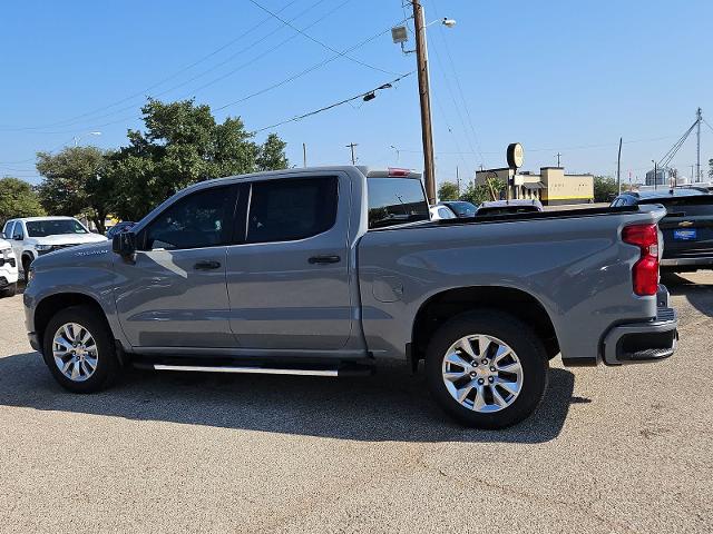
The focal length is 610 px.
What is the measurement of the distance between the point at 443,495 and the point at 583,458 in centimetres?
99

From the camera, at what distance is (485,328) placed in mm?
4211

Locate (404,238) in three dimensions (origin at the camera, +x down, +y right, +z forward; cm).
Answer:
(-20, 35, 438)

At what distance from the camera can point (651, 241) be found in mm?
3855

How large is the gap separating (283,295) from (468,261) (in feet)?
4.88

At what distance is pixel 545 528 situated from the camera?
299 centimetres

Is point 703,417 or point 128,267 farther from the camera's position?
point 128,267

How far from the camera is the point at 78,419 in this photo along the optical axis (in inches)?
196

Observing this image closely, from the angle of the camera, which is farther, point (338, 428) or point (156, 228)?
point (156, 228)

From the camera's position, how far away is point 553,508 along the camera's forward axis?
3178 millimetres

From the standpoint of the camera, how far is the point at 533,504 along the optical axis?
3.23 meters

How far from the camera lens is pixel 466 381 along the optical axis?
4328 millimetres

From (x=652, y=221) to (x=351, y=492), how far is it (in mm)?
2498

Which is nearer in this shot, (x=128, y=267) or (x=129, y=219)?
(x=128, y=267)

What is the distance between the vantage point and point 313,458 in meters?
3.99

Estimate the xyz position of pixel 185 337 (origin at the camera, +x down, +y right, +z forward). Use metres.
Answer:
(0.61, -1.47, 5.22)

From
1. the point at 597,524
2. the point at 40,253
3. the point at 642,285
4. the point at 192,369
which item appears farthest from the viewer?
the point at 40,253

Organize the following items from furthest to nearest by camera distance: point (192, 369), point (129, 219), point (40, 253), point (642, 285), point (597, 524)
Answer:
point (129, 219) → point (40, 253) → point (192, 369) → point (642, 285) → point (597, 524)

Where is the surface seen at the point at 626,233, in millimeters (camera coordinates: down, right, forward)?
(-215, 1710, 3848)

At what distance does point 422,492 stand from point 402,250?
167 cm

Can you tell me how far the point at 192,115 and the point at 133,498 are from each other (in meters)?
30.8

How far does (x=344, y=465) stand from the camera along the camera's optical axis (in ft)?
12.7

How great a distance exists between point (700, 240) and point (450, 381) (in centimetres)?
627
